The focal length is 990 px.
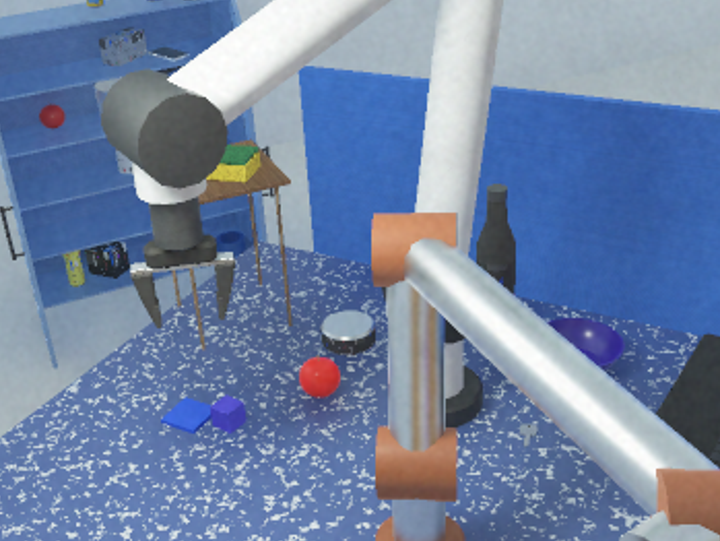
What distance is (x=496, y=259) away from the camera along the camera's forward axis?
152.9cm

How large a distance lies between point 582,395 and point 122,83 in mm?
562

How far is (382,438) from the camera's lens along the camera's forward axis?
3.518 feet

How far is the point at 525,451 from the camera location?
1.326 meters

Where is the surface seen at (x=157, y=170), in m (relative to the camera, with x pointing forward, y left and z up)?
(0.984, 0.202, 0.100)

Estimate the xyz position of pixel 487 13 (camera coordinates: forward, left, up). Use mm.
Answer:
(1157, -146, 295)

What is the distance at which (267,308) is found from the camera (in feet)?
5.522

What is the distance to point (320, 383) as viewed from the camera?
142.0 cm

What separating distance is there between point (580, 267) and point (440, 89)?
0.731m

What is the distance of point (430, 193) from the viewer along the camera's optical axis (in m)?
1.250

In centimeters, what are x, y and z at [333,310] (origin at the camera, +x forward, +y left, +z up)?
(166.6, 4.5, -6.7)

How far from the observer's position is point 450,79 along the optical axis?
3.897 ft

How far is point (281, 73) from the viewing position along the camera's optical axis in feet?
3.414

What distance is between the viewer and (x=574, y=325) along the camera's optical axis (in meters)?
1.534
